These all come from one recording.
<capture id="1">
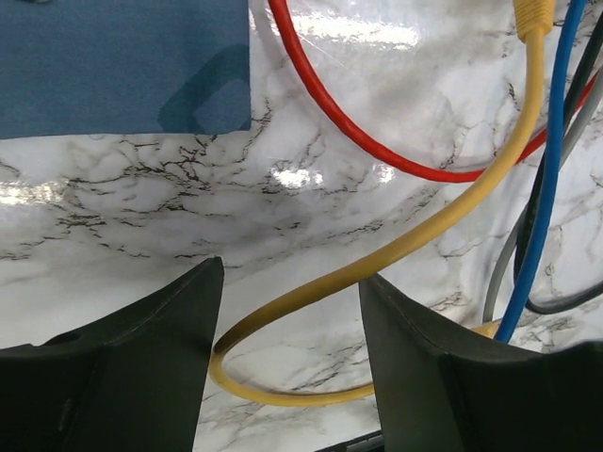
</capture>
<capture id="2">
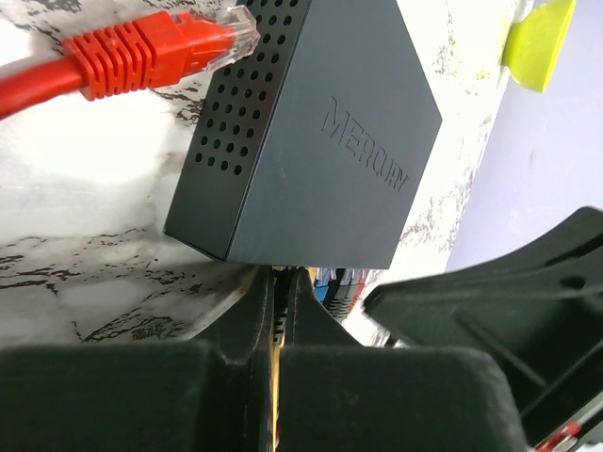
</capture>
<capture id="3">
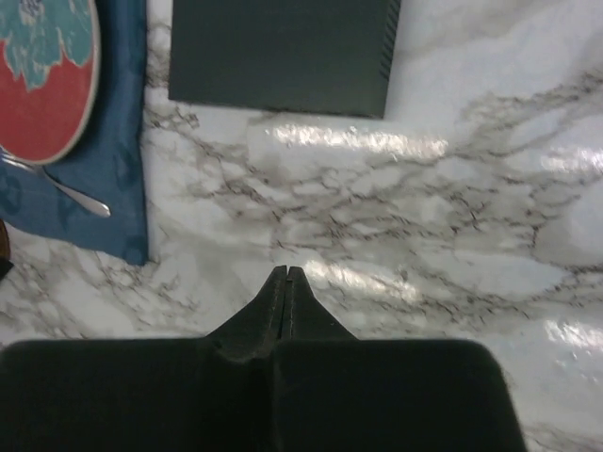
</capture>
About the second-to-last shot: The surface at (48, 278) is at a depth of 8 cm.
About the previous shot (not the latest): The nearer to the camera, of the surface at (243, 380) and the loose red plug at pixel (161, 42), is the surface at (243, 380).
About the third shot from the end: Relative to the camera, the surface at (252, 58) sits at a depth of 13 cm.
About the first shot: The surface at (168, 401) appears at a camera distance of 9 cm.
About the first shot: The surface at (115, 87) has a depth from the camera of 12 cm.
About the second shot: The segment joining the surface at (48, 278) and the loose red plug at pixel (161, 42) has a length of 6 cm.
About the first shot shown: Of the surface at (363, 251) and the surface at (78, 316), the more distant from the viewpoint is the surface at (363, 251).
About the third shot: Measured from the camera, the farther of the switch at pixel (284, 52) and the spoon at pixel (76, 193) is the spoon.
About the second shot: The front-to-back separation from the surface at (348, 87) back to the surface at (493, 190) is 53 cm.
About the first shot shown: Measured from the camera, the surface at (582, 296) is 30 cm away.
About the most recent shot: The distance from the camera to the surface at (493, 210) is 21 cm.
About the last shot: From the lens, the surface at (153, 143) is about 32 cm away.
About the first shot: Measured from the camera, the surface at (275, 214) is 17 cm away.
